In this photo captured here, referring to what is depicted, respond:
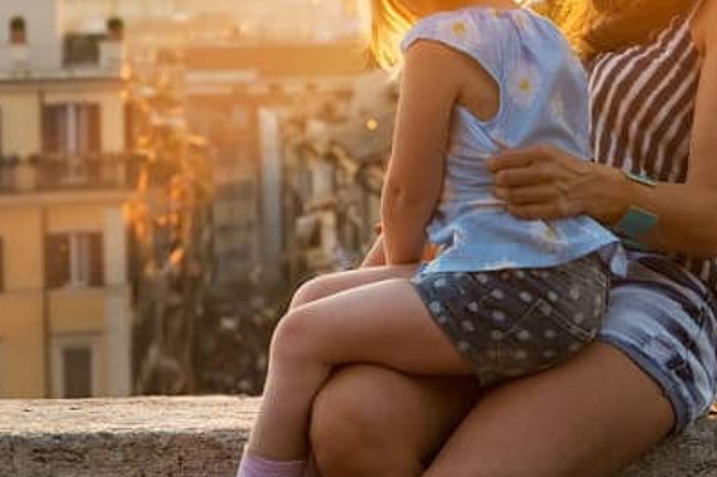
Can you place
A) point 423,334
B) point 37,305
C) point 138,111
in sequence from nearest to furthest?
point 423,334 → point 37,305 → point 138,111

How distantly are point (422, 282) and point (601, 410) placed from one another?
0.31 metres

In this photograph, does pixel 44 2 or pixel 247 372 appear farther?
pixel 247 372

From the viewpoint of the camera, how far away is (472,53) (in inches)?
131

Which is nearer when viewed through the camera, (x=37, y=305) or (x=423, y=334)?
(x=423, y=334)

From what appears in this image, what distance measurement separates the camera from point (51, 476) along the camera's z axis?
3314mm

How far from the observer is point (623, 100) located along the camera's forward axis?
11.9 ft

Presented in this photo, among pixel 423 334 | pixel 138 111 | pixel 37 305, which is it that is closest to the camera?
pixel 423 334

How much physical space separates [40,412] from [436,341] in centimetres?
80

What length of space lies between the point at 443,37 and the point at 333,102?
67.9 meters

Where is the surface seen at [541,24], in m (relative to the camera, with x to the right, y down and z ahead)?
(0.27, -0.32, 3.37)

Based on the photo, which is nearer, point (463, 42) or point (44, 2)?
point (463, 42)

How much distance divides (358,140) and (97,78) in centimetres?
1100

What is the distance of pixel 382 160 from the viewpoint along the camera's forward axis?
30.4 m

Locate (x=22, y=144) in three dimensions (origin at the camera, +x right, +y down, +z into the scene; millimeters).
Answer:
(-7027, -1967, 46976)

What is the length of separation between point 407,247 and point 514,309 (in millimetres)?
271

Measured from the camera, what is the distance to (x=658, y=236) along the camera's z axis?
11.3 feet

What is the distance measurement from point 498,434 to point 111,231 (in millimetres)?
42781

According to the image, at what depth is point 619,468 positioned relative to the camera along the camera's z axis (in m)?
3.30

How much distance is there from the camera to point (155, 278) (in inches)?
2074

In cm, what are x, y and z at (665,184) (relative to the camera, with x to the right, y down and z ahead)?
(46, -8, 345)

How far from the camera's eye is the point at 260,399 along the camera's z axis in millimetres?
3487

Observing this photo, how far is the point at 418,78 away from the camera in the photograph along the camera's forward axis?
3342 mm
